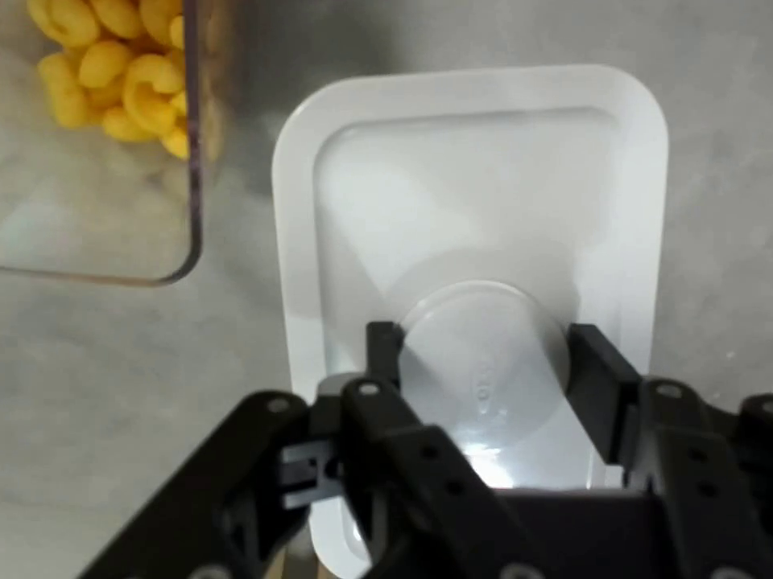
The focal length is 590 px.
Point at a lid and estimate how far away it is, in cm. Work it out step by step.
Pixel: (469, 179)
Edge pixels: (281, 276), (656, 276)
Apparent span = 656 - 281 = 375 px
True span ~ 11.0 cm
Distance = focal length * true span / apparent span = 590 * 11.0 / 375 = 17.3 cm
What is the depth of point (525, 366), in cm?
17.1
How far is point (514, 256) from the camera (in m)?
0.174
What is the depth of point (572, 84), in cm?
15.6
